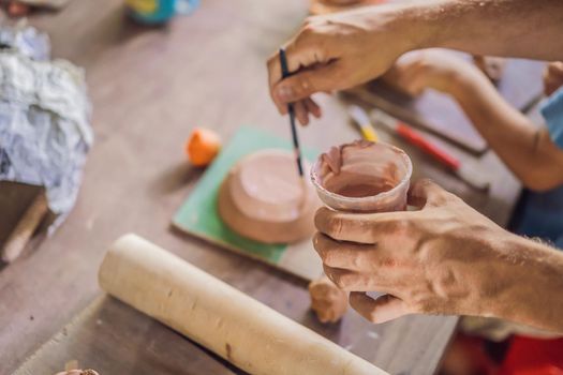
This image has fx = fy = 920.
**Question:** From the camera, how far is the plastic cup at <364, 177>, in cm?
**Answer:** 81.0 cm

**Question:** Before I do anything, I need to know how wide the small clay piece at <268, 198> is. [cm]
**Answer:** 10.2 cm

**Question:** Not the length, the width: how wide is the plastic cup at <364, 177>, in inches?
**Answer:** 3.4 in

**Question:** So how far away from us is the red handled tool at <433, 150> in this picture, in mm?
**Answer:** 1032 mm

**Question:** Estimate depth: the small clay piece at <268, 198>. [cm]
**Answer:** 93.8 cm

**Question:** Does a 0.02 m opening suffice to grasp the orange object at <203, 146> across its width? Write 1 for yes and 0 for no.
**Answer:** 0

